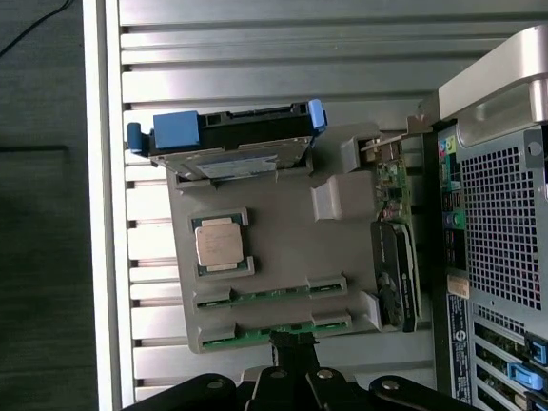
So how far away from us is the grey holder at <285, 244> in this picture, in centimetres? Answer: 37.2 centimetres
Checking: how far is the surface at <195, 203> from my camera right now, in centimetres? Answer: 37.2 centimetres
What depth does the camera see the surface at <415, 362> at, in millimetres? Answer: 378 millimetres
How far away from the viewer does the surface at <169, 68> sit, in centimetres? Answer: 38.3 centimetres
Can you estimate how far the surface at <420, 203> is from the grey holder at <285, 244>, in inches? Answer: 5.7 inches
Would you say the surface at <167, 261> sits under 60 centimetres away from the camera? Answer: yes
